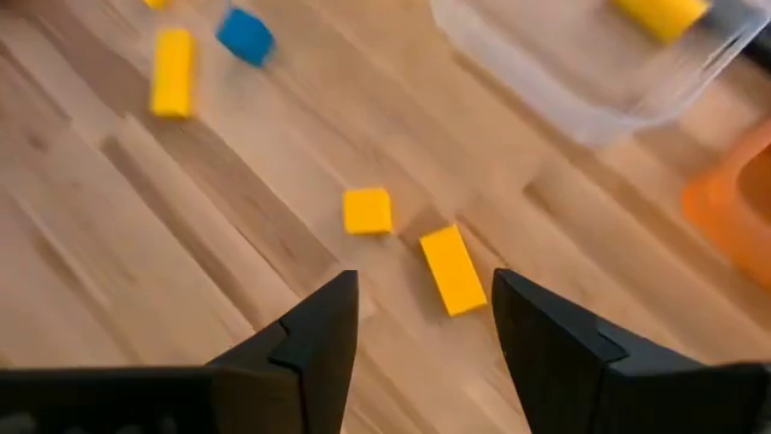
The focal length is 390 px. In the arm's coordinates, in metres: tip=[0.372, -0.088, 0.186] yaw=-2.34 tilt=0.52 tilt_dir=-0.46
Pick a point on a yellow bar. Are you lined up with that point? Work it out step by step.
Yellow bar: at (454, 270)
Spot straight below the gripper: (450, 276)
Error right in the picture ≈ 0.003 m
Error up in the picture ≈ 0.004 m
Picture right, in the arm's axes = (cos(yaw), sin(yaw)) = (cos(-2.34), sin(-2.34)) = (-0.696, -0.718)
Picture up, in the arm's axes = (-sin(yaw), cos(yaw)) = (0.718, -0.696)
Move = error right * picture right + error up * picture up = 0.003 * (-0.696, -0.718) + 0.004 * (0.718, -0.696) = (0.001, -0.005) m
New position = tip + move = (0.372, -0.088) + (0.001, -0.005) = (0.373, -0.093) m
Distance to move = sqrt(0.001^2 + (-0.005)^2) = 0.005 m
Lined up (within 0.02 m)? 0.005 < 0.02, so yes
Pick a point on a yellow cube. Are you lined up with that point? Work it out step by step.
Yellow cube: at (366, 210)
Spot straight below the gripper: (450, 276)
Error right in the picture ≈ -0.058 m
Error up in the picture ≈ 0.047 m
Picture right, in the arm's axes = (cos(yaw), sin(yaw)) = (cos(-2.34), sin(-2.34)) = (-0.696, -0.718)
Picture up, in the arm's axes = (-sin(yaw), cos(yaw)) = (0.718, -0.696)
Move = error right * picture right + error up * picture up = -0.058 * (-0.696, -0.718) + 0.047 * (0.718, -0.696) = (0.074, 0.009) m
New position = tip + move = (0.372, -0.088) + (0.074, 0.009) = (0.446, -0.079) m
Distance to move = sqrt(0.074^2 + 0.009^2) = 0.075 m
Lined up (within 0.02 m)? 0.075 >= 0.02, so no
